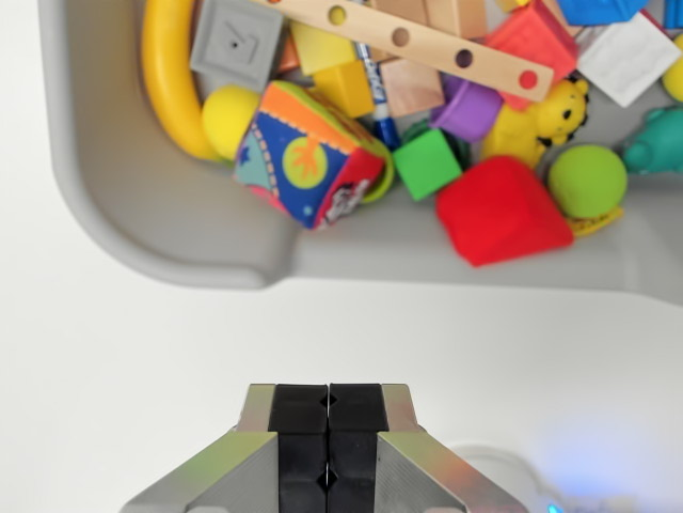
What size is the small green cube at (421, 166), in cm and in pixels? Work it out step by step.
True size ≈ 4.7 cm
Endpoints: (401, 178), (452, 149)
Size in the image = √((452 - 401)² + (178 - 149)²) = 59 px
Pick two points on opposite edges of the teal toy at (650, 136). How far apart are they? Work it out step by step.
True size ≈ 5.4 cm
Endpoints: (650, 110), (650, 172)
Size in the image = 172 - 110 = 62 px
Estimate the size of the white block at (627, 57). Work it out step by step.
True size ≈ 5.9 cm
Endpoints: (598, 26), (652, 83)
Size in the image = √((652 - 598)² + (83 - 26)²) = 79 px
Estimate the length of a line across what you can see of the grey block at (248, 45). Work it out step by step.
True size ≈ 6.0 cm
Endpoints: (195, 31), (279, 53)
Size in the image = √((279 - 195)² + (53 - 31)²) = 87 px
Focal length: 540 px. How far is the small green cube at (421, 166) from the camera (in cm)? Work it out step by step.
Distance = focal length × true size / size in the image = 540 × 4.7 / 59 = 43.0 cm
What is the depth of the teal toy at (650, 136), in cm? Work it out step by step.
Distance = focal length × true size / size in the image = 540 × 5.4 / 62 = 47.0 cm
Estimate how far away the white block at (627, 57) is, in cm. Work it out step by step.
Distance = focal length × true size / size in the image = 540 × 5.9 / 79 = 40.3 cm
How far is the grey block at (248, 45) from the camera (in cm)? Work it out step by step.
Distance = focal length × true size / size in the image = 540 × 6.0 / 87 = 37.2 cm
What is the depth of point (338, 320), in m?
0.537
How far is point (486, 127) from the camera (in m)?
0.429
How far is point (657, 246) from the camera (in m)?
0.444
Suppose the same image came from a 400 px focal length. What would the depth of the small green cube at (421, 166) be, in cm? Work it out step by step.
Distance = focal length × true size / size in the image = 400 × 4.7 / 59 = 31.9 cm
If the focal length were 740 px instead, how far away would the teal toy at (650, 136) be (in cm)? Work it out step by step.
Distance = focal length × true size / size in the image = 740 × 5.4 / 62 = 64.5 cm
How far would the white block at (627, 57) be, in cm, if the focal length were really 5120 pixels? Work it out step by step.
Distance = focal length × true size / size in the image = 5120 × 5.9 / 79 = 382.4 cm
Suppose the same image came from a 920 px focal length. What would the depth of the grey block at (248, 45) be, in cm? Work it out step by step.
Distance = focal length × true size / size in the image = 920 × 6.0 / 87 = 63.4 cm
